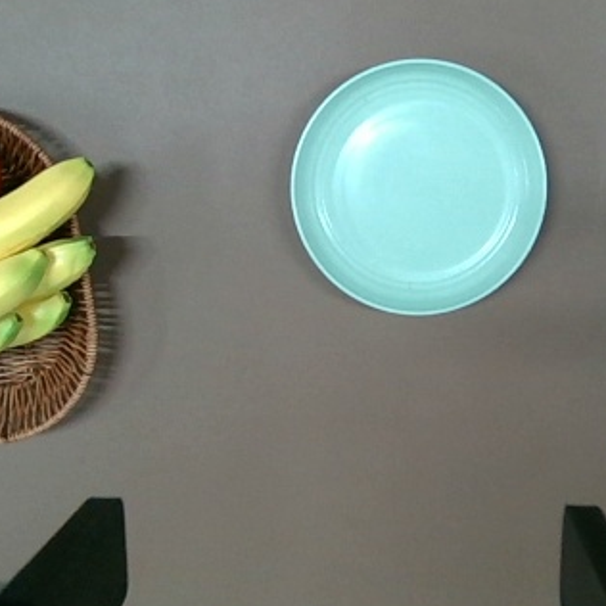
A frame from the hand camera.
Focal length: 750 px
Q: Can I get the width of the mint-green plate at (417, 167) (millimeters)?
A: Around 198 millimeters across.
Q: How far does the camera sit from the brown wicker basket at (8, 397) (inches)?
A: 24.6 inches.
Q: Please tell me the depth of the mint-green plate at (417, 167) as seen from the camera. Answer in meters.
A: The mint-green plate at (417, 167) sits about 0.593 meters away.
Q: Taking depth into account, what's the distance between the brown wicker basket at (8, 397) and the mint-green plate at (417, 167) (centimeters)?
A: Around 39.5 centimeters, point to point.
